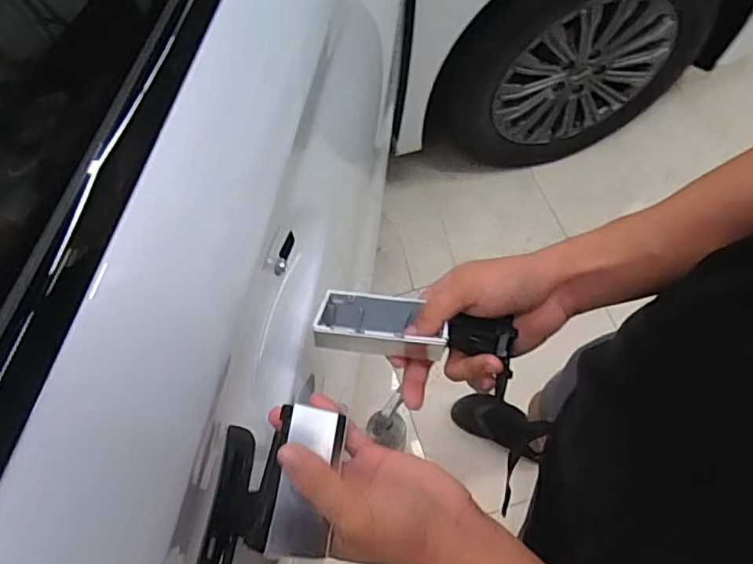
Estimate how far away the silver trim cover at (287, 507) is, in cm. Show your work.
Opposite edges: (310, 404), (288, 559)
Actual size ≈ 10.2 cm
Apparent size = √((310 − 288)² + (559 − 404)²) = 157 px
Focal length ≈ 570 px
Distance = focal length × actual size ÷ apparent size = 570 × 10.2 ÷ 157 = 37.0 cm
